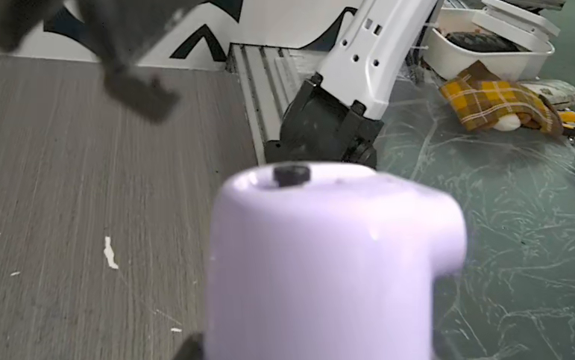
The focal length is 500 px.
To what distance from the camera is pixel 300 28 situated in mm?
763

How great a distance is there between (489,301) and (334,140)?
0.798 ft

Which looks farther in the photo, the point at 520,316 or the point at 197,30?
the point at 197,30

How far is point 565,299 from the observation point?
0.555 m

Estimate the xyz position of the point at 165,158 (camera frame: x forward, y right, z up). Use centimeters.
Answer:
(56.2, -13.3, 2.5)

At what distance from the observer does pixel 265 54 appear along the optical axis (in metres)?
0.755

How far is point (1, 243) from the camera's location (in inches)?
17.79

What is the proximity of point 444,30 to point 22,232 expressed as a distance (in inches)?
28.05

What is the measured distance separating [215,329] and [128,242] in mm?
431

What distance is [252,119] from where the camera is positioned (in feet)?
2.097

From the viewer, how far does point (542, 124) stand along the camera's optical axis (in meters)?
0.745

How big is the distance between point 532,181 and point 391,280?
2.278 feet

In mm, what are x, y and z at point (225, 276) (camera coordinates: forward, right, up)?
(70, -8, -11)

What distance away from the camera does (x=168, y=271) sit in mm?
470

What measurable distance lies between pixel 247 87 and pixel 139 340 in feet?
1.165

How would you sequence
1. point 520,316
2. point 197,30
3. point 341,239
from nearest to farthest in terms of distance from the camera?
point 341,239, point 520,316, point 197,30

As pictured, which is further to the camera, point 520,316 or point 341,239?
point 520,316

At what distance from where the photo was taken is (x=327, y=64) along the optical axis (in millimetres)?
426

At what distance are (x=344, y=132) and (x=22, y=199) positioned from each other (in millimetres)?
305

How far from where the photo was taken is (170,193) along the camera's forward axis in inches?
20.92

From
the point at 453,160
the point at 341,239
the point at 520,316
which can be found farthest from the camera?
the point at 453,160

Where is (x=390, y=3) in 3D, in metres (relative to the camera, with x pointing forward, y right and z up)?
(0.394, 0.086, 0.137)

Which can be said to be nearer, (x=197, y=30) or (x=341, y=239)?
(x=341, y=239)
